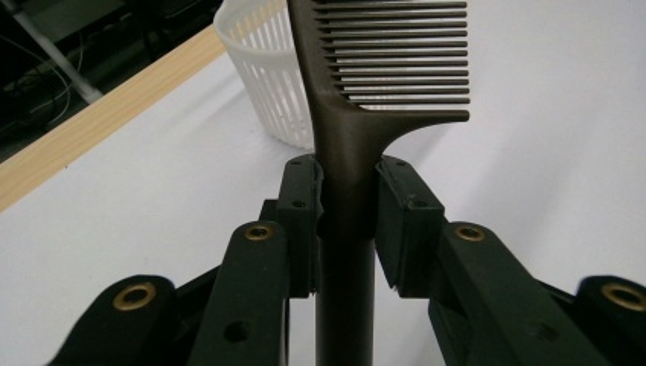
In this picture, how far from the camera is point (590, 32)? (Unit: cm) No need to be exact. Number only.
28
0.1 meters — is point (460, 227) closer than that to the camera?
yep
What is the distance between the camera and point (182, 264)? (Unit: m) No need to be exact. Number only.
0.21
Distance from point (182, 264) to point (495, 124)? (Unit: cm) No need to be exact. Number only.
24
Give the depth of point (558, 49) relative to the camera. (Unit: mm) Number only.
278
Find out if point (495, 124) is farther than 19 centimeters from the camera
yep
